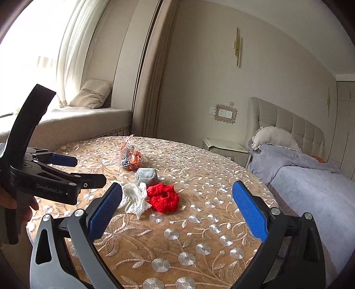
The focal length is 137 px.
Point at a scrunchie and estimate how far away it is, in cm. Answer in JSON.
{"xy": [163, 198], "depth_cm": 25.2}
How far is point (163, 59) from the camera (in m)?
1.19
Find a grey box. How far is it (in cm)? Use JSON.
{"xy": [146, 175], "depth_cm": 30.5}
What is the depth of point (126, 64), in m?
1.07
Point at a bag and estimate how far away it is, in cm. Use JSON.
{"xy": [130, 155], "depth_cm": 37.6}
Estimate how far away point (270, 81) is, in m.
1.36
